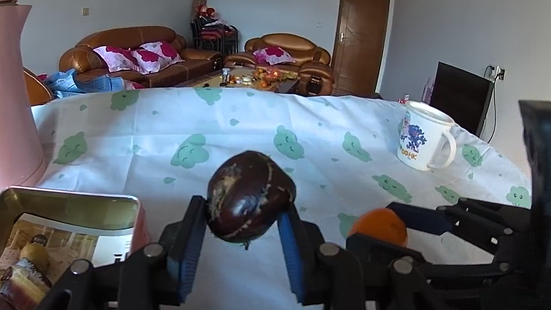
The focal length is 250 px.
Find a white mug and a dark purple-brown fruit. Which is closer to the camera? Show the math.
White mug: at (424, 126), depth ≈ 31.7 cm
Dark purple-brown fruit: at (249, 189), depth ≈ 9.9 cm
Depths: 9.9 < 31.7
Closer to the camera: dark purple-brown fruit
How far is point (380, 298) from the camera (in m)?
0.060
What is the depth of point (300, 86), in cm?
302.2
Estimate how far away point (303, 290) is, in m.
0.065
